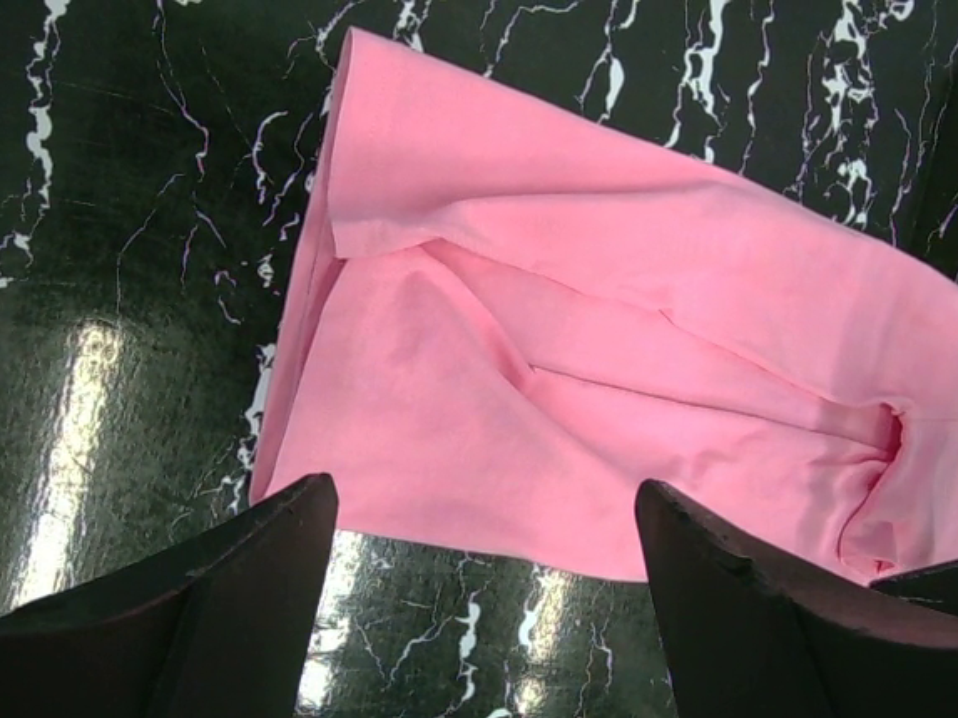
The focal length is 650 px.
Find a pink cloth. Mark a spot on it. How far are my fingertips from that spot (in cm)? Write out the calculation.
Where the fingertips would meet: pixel (485, 492), depth: about 14.9 cm
Pink cloth: pixel (545, 310), depth: about 32.9 cm
Ahead = object depth - fingertip depth = 32.9 - 14.9 = 18.0 cm
Right of the fingertips: about 2.8 cm
Down from the fingertips: about -6.8 cm
Distance = sqrt(ahead^2 + right^2 + down^2) = sqrt(18.0^2 + 2.8^2 + (-6.8)^2) = 19.4 cm
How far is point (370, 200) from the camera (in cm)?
28.4
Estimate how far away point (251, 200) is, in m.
0.274
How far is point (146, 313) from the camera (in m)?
0.263
